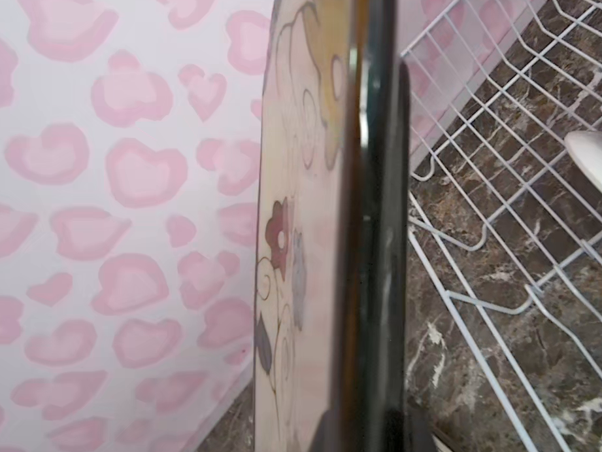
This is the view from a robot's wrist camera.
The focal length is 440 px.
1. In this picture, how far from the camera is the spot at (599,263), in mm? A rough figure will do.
About 343 millimetres.
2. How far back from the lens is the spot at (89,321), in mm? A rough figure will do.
About 512 millimetres.
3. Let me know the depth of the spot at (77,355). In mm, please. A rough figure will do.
It's 527 millimetres away.
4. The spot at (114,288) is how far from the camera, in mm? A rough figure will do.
Close to 504 millimetres.
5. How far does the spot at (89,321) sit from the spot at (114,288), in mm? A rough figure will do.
I'd say 42 millimetres.
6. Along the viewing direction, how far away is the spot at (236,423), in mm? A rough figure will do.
It's roughly 589 millimetres from the lens.
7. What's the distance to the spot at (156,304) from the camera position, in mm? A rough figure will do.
I'd say 532 millimetres.
